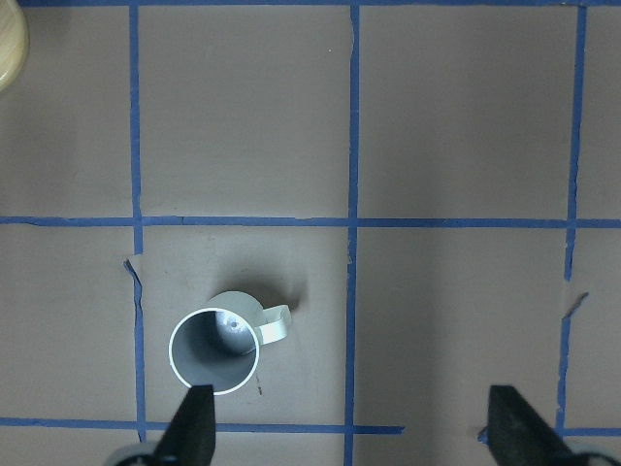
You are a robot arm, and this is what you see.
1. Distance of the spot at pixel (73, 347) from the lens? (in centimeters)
Approximately 51.7 cm.
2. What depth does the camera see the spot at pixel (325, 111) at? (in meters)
Depth: 0.492 m.
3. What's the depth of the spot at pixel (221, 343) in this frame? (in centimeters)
It's 51.1 cm away.
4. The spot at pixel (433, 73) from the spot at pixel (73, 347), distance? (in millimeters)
Roughly 508 mm.
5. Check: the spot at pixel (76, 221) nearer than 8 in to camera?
nope
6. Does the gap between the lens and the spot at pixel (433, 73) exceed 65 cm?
nope
